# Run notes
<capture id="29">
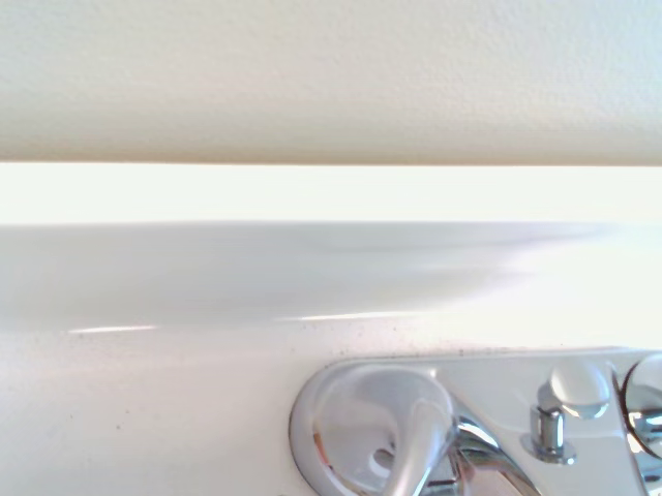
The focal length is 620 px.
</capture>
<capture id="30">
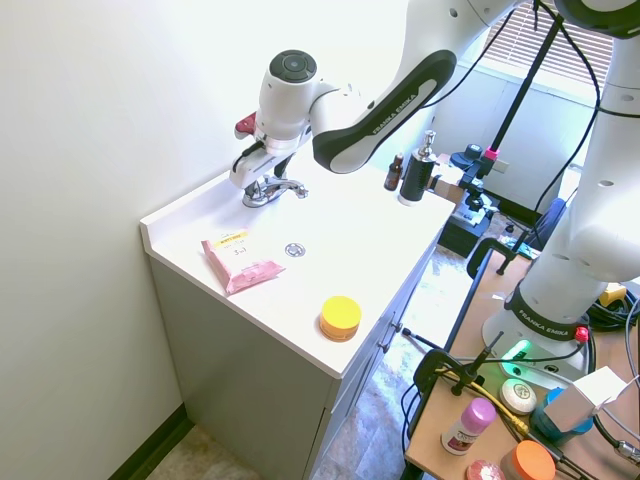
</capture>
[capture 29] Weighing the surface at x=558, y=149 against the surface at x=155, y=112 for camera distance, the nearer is the surface at x=155, y=112.
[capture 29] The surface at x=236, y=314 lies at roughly 25.9 centimeters from the camera.
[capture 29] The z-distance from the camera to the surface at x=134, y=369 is 24.1 centimeters.
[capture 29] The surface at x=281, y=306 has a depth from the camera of 26.4 centimeters.
